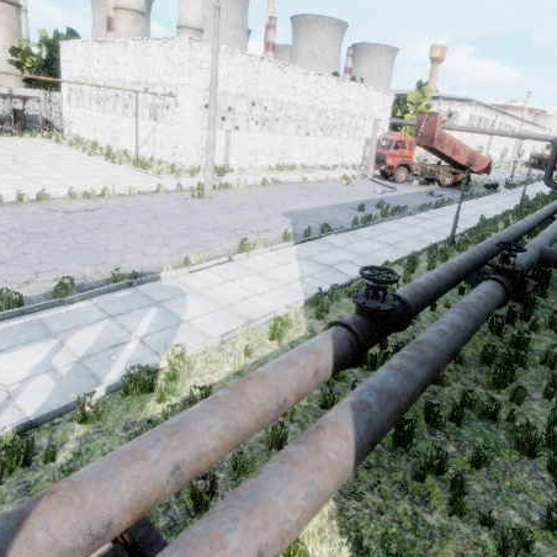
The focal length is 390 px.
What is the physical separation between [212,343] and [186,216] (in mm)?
9122

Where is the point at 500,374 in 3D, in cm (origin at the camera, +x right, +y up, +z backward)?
(413, -173, -724)

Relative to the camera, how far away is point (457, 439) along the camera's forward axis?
229 inches

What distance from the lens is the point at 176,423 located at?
3.97 metres

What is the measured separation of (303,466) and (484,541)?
253 cm

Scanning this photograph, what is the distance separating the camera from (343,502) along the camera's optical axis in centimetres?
483

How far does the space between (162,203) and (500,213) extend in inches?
775

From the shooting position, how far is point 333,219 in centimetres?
1700

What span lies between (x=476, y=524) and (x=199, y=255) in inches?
333

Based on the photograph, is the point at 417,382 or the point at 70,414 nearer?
the point at 417,382

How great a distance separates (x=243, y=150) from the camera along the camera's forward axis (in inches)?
1106

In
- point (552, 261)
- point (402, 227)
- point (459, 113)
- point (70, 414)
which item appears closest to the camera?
point (70, 414)

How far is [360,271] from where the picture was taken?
6162mm

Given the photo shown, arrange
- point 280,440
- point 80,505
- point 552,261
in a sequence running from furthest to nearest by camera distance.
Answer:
point 552,261 → point 280,440 → point 80,505

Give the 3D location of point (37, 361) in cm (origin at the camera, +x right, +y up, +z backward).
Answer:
(-376, -125, -672)

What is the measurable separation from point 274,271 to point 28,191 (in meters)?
11.9

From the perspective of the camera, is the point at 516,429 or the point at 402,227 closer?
the point at 516,429

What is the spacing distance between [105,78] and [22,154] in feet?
30.3

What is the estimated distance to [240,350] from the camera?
681 centimetres

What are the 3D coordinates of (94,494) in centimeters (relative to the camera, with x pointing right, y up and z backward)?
(-137, -160, -330)

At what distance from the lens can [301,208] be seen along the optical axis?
61.2 ft

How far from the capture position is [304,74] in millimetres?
29823

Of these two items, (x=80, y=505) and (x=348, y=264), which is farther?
(x=348, y=264)
